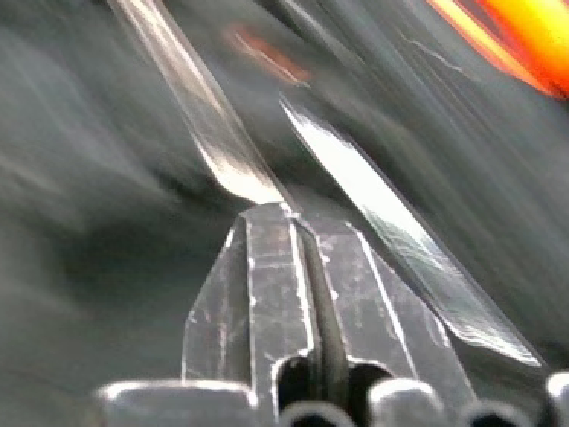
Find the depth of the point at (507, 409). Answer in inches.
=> Approx. 2.8 inches
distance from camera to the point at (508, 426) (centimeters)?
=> Approx. 6.9 centimeters
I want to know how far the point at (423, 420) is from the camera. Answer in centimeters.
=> Approx. 6.7 centimeters
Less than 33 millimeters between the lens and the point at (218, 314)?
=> No
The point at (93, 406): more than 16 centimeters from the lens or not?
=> No
